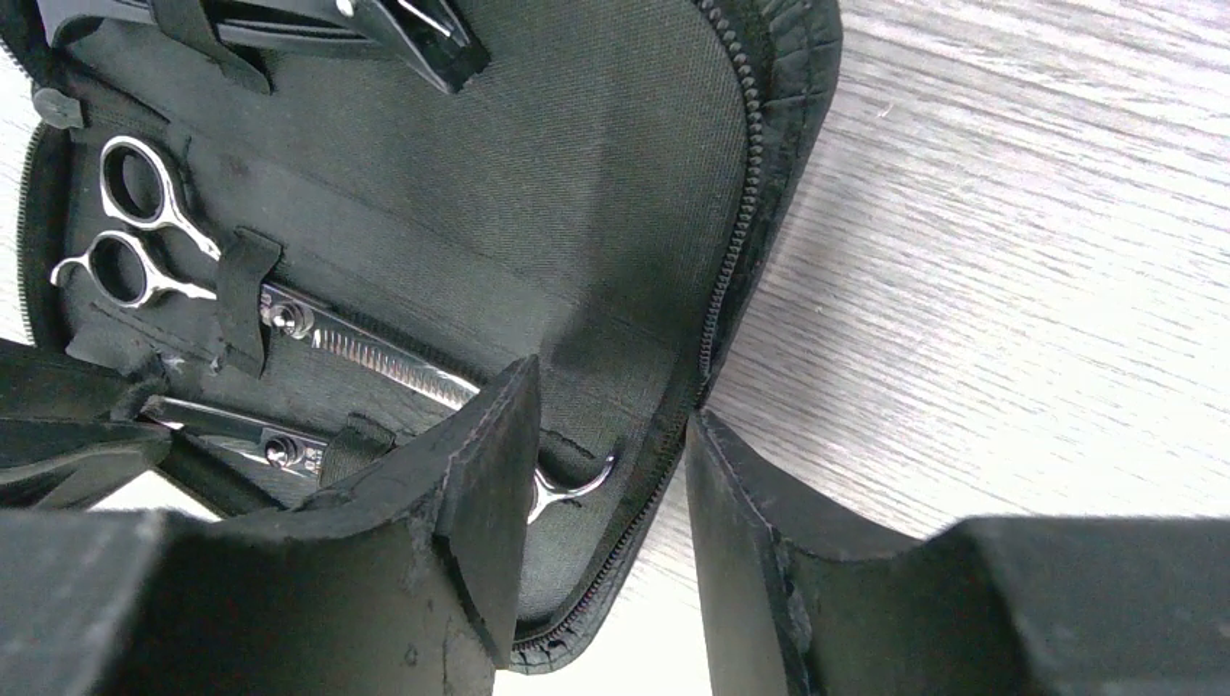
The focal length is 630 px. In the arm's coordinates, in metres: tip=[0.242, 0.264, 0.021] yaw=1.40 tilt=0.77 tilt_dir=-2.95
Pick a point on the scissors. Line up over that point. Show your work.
Scissors: at (116, 242)
Spot straight below the gripper: (608, 418)
Offset right in the picture ≈ -0.155 m
Offset up in the picture ≈ 0.041 m
Picture right, in the arm's axes = (cos(yaw), sin(yaw)) = (cos(1.40), sin(1.40)) = (0.170, 0.985)
Picture up, in the arm's axes = (-sin(yaw), cos(yaw)) = (-0.985, 0.170)
Move = offset right * picture right + offset up * picture up = -0.155 * (0.170, 0.985) + 0.041 * (-0.985, 0.170) = (-0.067, -0.146) m
Goal = tip + move = (0.242, 0.264) + (-0.067, -0.146) = (0.175, 0.118) m
Length of the move = sqrt((-0.067)^2 + (-0.146)^2) = 0.161 m
Already lined up (within 0.02 m)? 0.161 >= 0.02, so no
